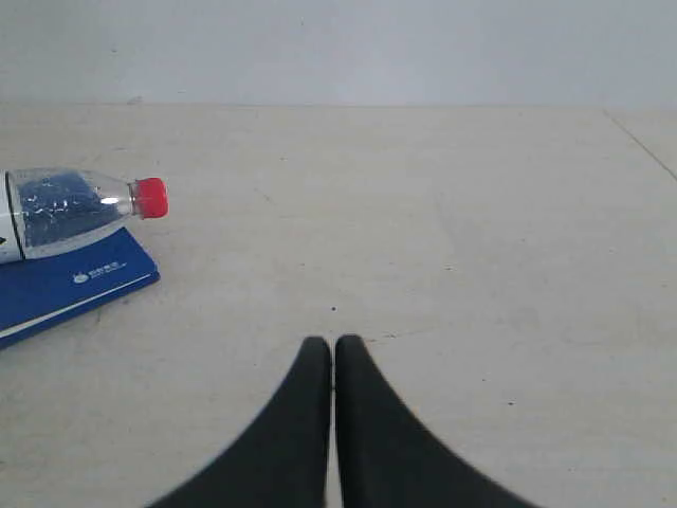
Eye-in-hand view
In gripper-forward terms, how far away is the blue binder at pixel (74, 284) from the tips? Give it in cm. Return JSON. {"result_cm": 23.6}
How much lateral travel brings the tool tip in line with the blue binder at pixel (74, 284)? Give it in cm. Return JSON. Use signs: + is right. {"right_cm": -18.4}
